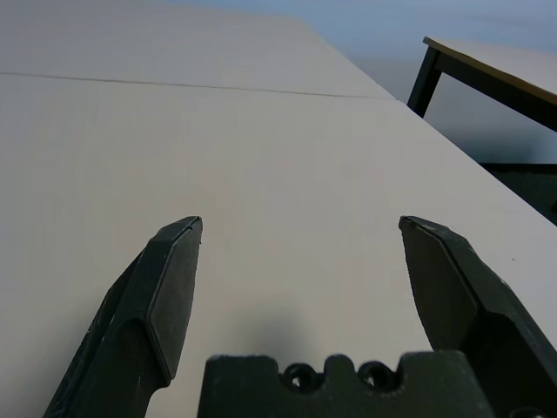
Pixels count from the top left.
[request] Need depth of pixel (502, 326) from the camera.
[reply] ~74 millimeters
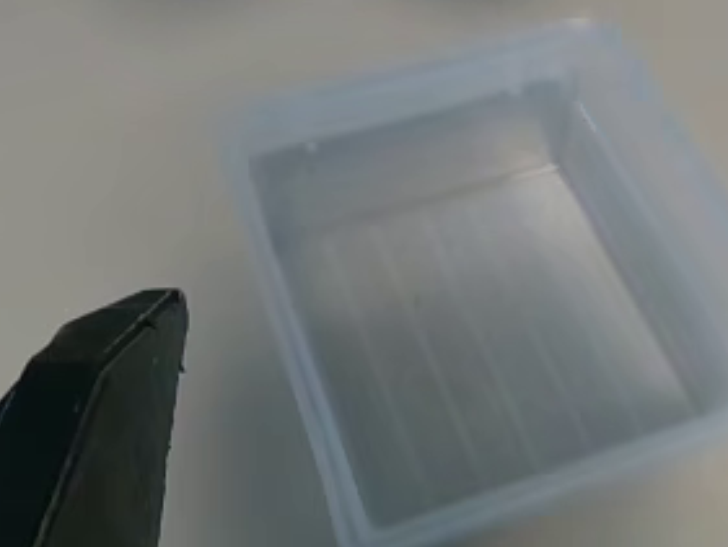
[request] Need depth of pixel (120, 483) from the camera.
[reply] ~97 millimeters
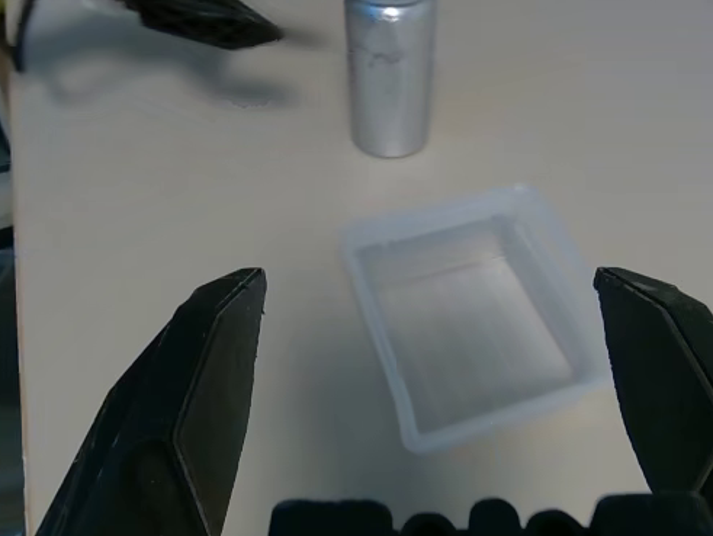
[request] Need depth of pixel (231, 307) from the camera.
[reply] ~103 millimeters
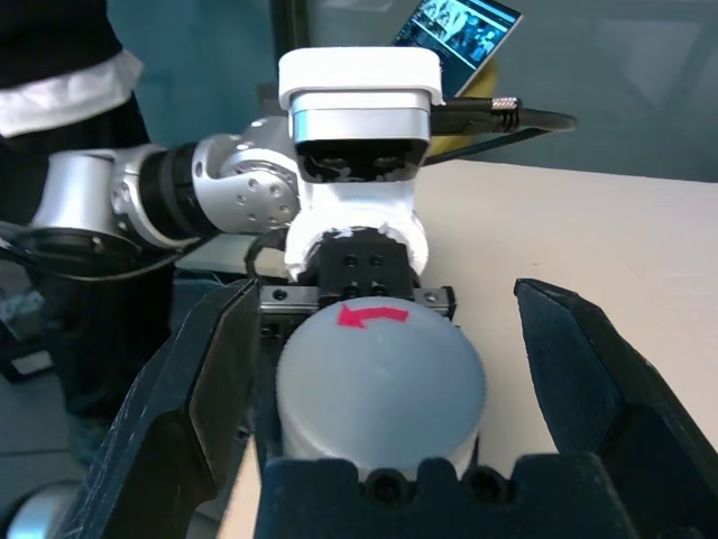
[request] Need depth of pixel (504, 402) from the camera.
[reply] ~328 millimeters
